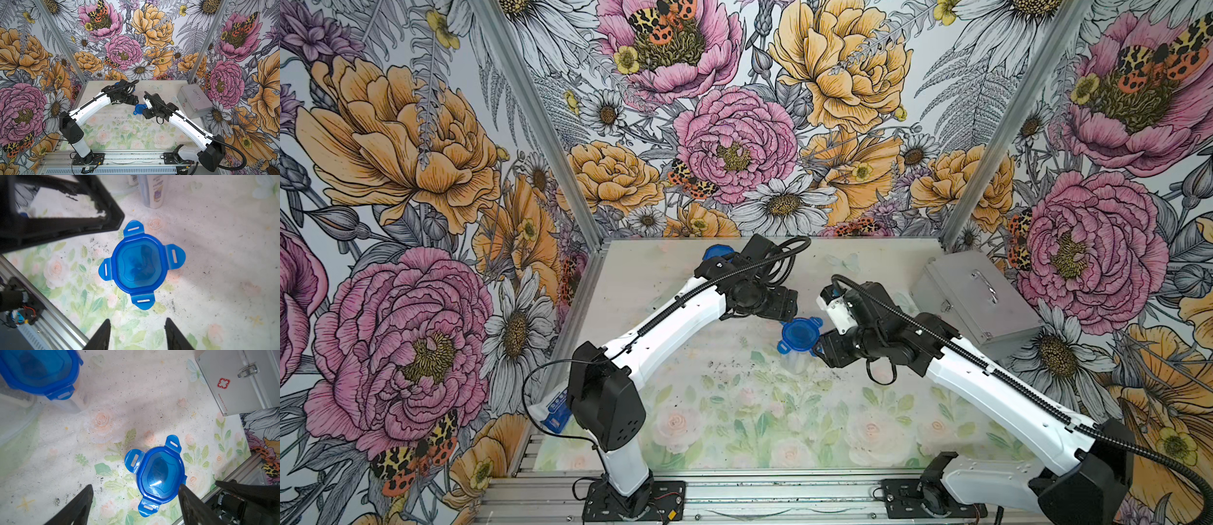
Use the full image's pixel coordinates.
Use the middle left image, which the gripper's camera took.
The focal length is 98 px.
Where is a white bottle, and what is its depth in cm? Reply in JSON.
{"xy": [155, 189], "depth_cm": 25.7}
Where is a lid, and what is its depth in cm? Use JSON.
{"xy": [139, 264], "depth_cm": 14.1}
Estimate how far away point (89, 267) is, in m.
0.318
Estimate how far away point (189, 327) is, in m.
0.245
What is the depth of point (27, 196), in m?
0.419
